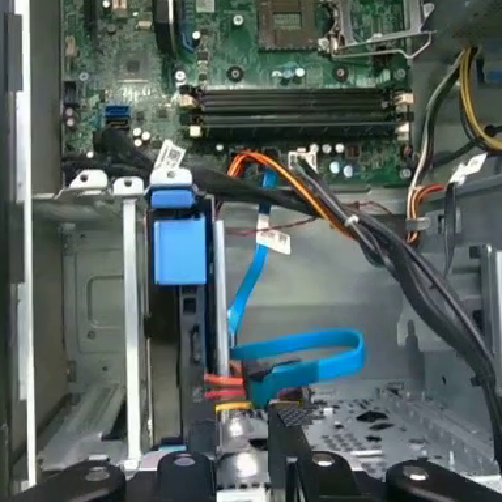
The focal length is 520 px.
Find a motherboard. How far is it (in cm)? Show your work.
Position in the image: (228, 30)
Opposite edges: (62, 47), (413, 47)
Size in the image = 413 − 62 = 351 px
Real size ≈ 24.3 cm
Depth = focal length × real size ÷ size in the image = 520 × 24.3 ÷ 351 = 36.0 cm
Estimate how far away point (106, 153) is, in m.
0.32
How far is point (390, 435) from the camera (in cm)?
28.9
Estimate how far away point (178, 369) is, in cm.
21.9
